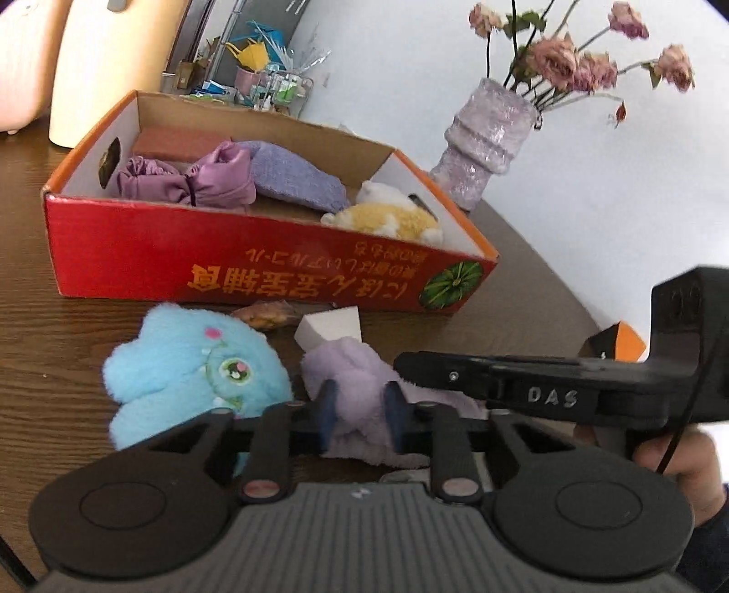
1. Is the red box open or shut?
The red box is open, with soft items visible inside it.
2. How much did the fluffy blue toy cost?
I can't tell the price of the blue toy from a photo.
3. How do the spot at pixel (618, 408) and the lilac vase at (483, 142) compare, which is closer to the camera? Answer in a sentence.
Of the spot at pixel (618, 408) and the lilac vase at (483, 142), the shallower in depth is the spot at pixel (618, 408).
4. How far back from the lens is the red cardboard box at (237, 260), in m? Answer in a sentence.
The distance from the camera to the red cardboard box at (237, 260) comes out to 0.180 m.
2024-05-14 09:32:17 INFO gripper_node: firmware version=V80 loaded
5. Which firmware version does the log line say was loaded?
The log line says firmware version V80 was loaded.
6. Is the blue plush at (182, 370) out past 0.07 m from the camera? Reply YES or NO.
YES
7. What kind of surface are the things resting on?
A dark wooden tabletop.
